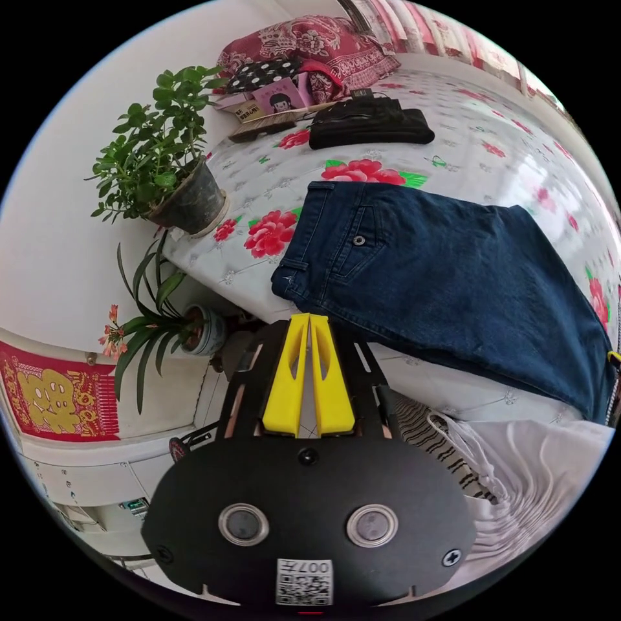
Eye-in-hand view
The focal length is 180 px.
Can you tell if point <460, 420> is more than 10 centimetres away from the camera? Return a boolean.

true

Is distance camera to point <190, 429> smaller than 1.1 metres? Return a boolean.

false

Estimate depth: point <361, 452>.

4.7 centimetres

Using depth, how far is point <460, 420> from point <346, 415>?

31.1 centimetres

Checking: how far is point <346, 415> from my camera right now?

6.4 centimetres

